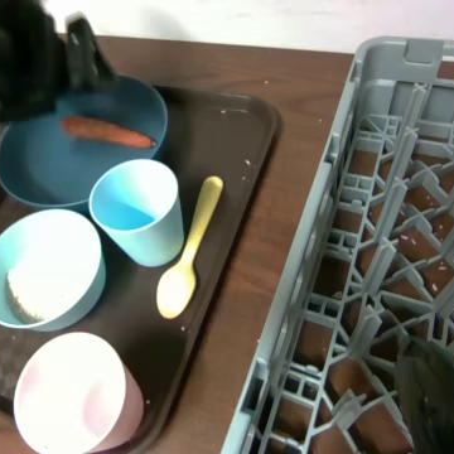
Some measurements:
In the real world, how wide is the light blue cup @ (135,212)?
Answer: approx. 3.8 inches
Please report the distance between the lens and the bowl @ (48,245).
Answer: approx. 16.2 inches
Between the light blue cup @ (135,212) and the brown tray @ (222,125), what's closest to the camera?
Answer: the light blue cup
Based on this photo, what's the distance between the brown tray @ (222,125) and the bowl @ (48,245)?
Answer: approx. 9.6 inches
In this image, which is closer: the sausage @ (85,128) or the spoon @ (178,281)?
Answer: the spoon
